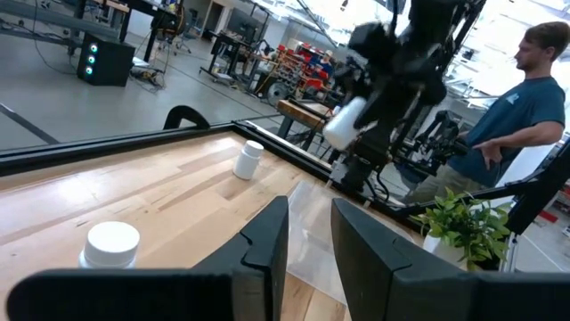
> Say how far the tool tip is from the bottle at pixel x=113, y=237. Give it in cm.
Roughly 19.5 cm.
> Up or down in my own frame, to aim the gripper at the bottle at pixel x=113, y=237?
Down.
